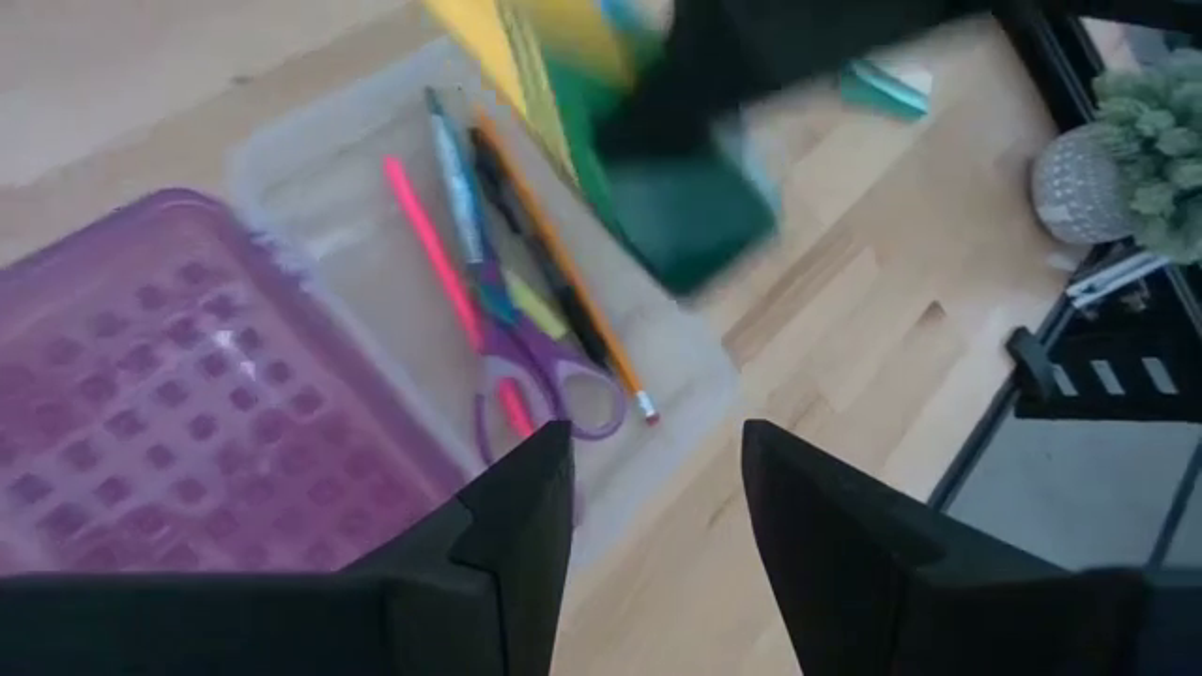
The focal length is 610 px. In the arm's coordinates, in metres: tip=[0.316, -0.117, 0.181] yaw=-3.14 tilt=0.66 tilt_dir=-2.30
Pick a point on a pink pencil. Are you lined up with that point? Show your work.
Pink pencil: at (436, 254)
Spot straight below the gripper: (457, 433)
Offset right in the image ≈ -0.005 m
Offset up in the image ≈ 0.080 m
Image right, in the arm's axes = (cos(yaw), sin(yaw)) = (cos(-3.14), sin(-3.14)) = (-1.000, -0.002)
Image up, in the arm's axes = (-sin(yaw), cos(yaw)) = (0.002, -1.000)
Move = offset right * image right + offset up * image up = -0.005 * (-1.000, -0.002) + 0.080 * (0.002, -1.000) = (0.005, -0.080) m
Target = tip + move = (0.316, -0.117) + (0.005, -0.080) = (0.321, -0.197) m
Distance to move = sqrt(0.005^2 + (-0.080)^2) = 0.080 m
Lined up (within 0.02 m)? 0.080 >= 0.02, so no
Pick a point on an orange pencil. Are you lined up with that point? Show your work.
Orange pencil: at (579, 288)
Spot straight below the gripper: (457, 433)
Offset right in the image ≈ 0.066 m
Offset up in the image ≈ 0.072 m
Image right, in the arm's axes = (cos(yaw), sin(yaw)) = (cos(-3.14), sin(-3.14)) = (-1.000, -0.002)
Image up, in the arm's axes = (-sin(yaw), cos(yaw)) = (0.002, -1.000)
Move = offset right * image right + offset up * image up = 0.066 * (-1.000, -0.002) + 0.072 * (0.002, -1.000) = (-0.066, -0.072) m
Target = tip + move = (0.316, -0.117) + (-0.066, -0.072) = (0.250, -0.189) m
Distance to move = sqrt((-0.066)^2 + (-0.072)^2) = 0.098 m
Lined up (within 0.02 m)? 0.098 >= 0.02, so no
